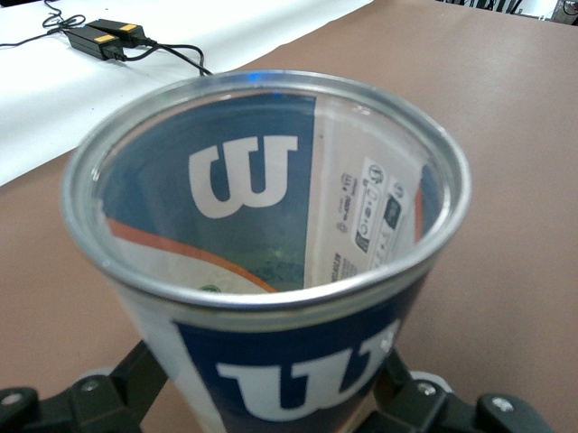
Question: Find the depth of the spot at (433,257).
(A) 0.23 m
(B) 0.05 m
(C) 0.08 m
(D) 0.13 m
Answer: (C) 0.08 m

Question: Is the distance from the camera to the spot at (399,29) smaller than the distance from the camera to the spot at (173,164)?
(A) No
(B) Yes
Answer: (A) No

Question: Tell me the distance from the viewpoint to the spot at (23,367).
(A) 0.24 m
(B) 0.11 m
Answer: (A) 0.24 m

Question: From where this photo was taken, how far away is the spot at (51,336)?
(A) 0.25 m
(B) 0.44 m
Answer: (A) 0.25 m

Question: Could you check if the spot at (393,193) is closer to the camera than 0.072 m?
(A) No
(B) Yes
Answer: (A) No

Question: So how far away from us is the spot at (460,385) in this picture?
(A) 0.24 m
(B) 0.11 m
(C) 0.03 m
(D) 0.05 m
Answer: (A) 0.24 m

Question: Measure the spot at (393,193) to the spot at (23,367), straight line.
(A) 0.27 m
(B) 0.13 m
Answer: (A) 0.27 m

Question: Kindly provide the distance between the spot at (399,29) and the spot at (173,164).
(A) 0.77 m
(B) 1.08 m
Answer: (A) 0.77 m

